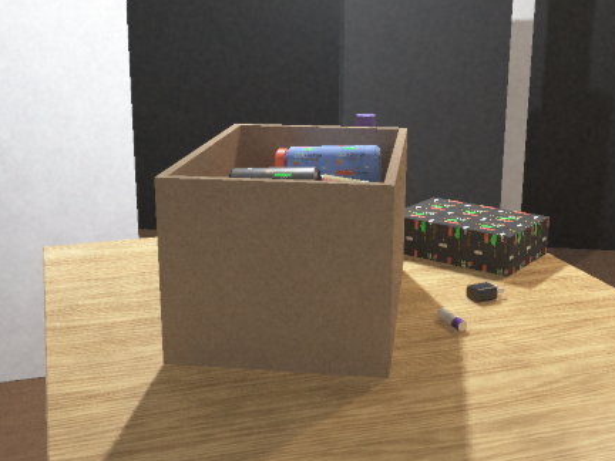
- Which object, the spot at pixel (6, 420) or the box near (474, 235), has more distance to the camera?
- the spot at pixel (6, 420)
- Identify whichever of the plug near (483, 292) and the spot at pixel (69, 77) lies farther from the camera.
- the spot at pixel (69, 77)
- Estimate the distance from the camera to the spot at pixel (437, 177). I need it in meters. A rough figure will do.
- ~2.9 m
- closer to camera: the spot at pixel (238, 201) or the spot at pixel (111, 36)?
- the spot at pixel (238, 201)
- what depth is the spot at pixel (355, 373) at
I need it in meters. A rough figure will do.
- ~0.9 m
